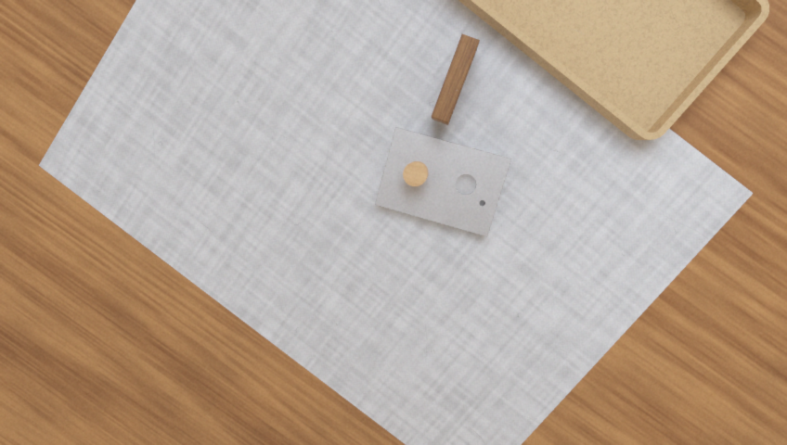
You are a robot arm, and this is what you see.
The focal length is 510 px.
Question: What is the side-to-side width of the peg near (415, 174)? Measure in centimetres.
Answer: 1.9

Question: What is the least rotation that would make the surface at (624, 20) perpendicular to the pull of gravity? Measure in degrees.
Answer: 0

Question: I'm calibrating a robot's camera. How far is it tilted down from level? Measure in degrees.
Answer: 79

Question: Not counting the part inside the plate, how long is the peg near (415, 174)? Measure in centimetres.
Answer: 2.3

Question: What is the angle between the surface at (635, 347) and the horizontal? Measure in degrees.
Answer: 0

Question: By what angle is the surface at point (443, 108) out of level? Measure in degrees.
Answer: 0

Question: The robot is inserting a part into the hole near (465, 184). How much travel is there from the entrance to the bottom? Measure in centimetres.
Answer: 0.5

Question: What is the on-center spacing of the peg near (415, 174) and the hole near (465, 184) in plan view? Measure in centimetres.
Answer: 4.0

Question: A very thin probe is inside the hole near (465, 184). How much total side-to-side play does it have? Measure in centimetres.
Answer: 1.7

